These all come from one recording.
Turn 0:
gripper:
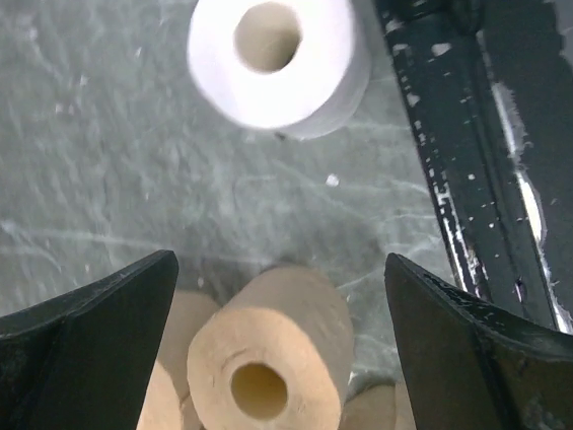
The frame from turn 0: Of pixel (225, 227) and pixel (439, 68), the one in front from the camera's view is pixel (439, 68).
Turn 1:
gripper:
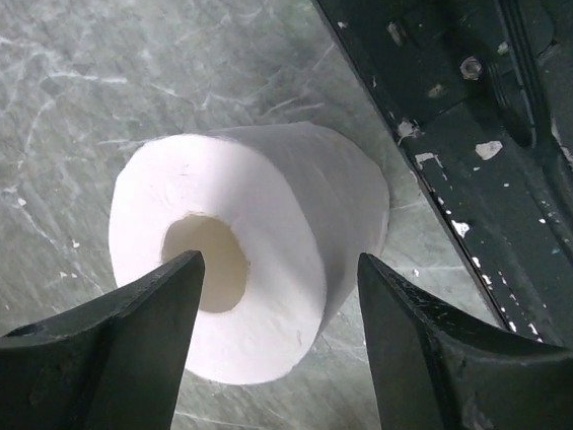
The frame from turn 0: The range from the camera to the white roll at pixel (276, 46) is 27 cm.
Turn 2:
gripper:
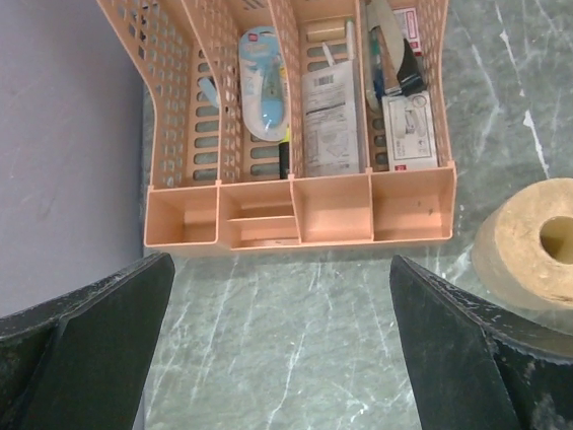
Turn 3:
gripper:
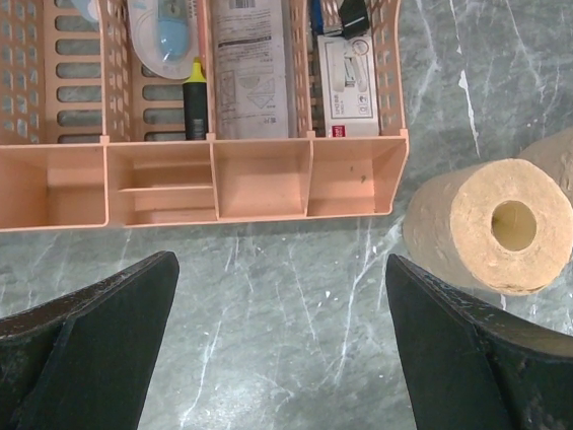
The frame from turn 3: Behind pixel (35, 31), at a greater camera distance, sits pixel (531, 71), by 8 cm.
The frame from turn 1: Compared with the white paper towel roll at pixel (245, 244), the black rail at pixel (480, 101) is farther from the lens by 4 cm.
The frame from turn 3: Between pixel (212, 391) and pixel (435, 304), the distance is 35 cm.
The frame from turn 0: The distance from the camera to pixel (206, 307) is 36 cm.
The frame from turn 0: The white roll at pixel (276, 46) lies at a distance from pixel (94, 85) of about 22 cm.
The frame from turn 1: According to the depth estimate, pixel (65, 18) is 29 cm from the camera.
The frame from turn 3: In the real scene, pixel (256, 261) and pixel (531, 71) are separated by 38 cm, point to point.
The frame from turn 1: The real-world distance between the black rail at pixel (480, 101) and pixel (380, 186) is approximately 6 cm.
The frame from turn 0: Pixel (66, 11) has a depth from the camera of 39 cm.
